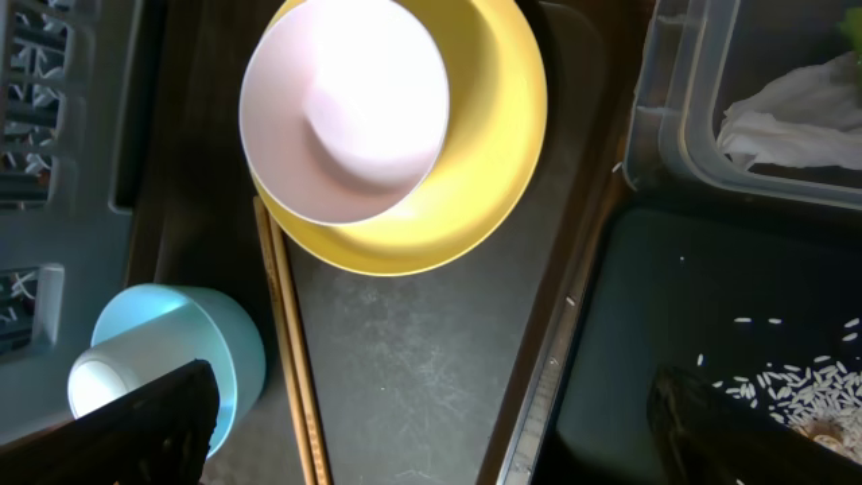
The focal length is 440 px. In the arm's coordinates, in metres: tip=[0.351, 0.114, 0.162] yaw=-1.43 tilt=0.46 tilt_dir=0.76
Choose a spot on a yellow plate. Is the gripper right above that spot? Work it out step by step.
Yellow plate: at (435, 227)
Where the gripper would land: (506, 283)
Gap right in the picture ≈ -0.043 m
Gap up in the picture ≈ 0.033 m
Picture right, in the arm's axes = (cos(yaw), sin(yaw)) = (cos(-1.43), sin(-1.43)) = (0.140, -0.990)
Picture up, in the arm's axes = (-sin(yaw), cos(yaw)) = (0.990, 0.140)
Move = gap right · picture right + gap up · picture up = -0.043 · (0.140, -0.990) + 0.033 · (0.990, 0.140) = (0.027, 0.047) m
Target = tip + move = (0.351, 0.114) + (0.027, 0.047) = (0.378, 0.161) m
Length of the move = √(0.027² + 0.047²) = 0.054 m
Lined up (within 0.02 m)? 0.054 ≥ 0.02, so no
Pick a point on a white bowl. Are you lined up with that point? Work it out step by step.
White bowl: at (345, 82)
Where the gripper would land: (506, 283)
Gap right in the picture ≈ -0.095 m
Gap up in the picture ≈ 0.119 m
Picture right, in the arm's axes = (cos(yaw), sin(yaw)) = (cos(-1.43), sin(-1.43)) = (0.140, -0.990)
Picture up, in the arm's axes = (-sin(yaw), cos(yaw)) = (0.990, 0.140)
Move = gap right · picture right + gap up · picture up = -0.095 · (0.140, -0.990) + 0.119 · (0.990, 0.140) = (0.105, 0.111) m
Target = tip + move = (0.351, 0.114) + (0.105, 0.111) = (0.456, 0.225) m
Length of the move = √(0.105² + 0.111²) = 0.153 m
Lined up (within 0.02 m)? 0.153 ≥ 0.02, so no
